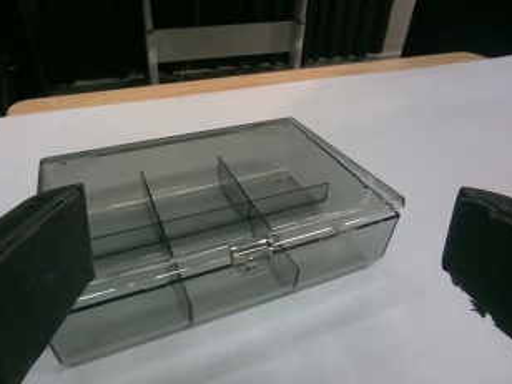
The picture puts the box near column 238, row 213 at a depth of twenty-four centimetres.
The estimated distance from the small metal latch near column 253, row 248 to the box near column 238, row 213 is seven centimetres.
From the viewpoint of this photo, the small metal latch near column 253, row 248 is seventeen centimetres away.
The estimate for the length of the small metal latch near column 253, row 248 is two centimetres.
